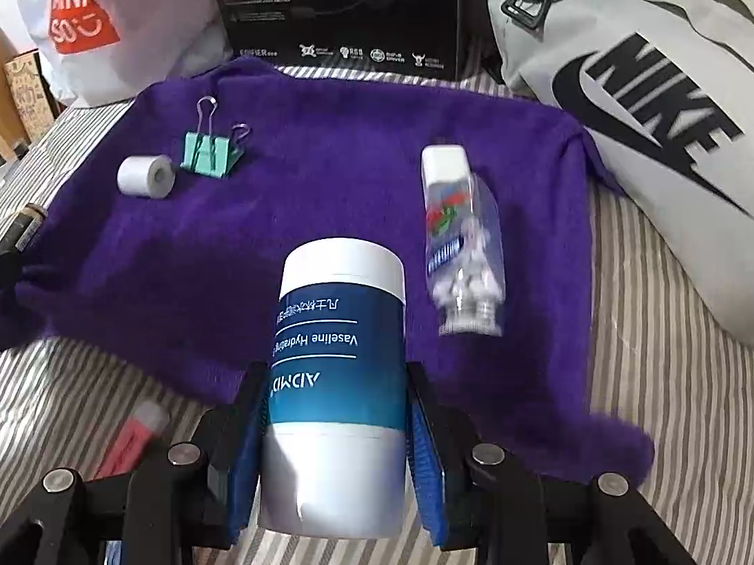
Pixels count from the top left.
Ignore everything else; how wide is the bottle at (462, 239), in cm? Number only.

3.7

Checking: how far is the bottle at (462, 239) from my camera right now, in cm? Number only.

18.3

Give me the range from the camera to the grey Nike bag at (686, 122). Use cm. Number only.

14.7

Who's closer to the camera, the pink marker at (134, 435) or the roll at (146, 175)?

pink marker

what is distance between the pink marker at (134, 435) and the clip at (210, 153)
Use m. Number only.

0.186

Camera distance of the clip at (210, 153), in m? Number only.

0.273

